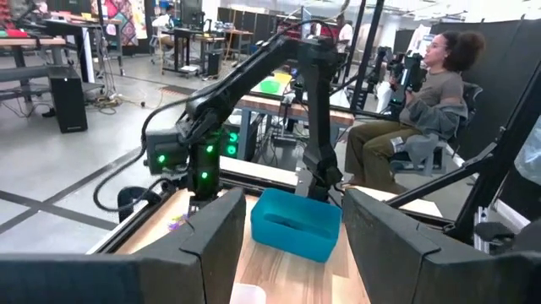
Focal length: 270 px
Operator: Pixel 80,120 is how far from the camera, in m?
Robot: 2.941m
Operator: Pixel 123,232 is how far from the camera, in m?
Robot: 0.540m
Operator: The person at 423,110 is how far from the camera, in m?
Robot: 1.658m
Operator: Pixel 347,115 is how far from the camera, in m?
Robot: 1.708m
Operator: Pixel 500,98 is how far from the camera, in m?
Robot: 2.853m
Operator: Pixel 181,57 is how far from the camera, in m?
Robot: 5.903m
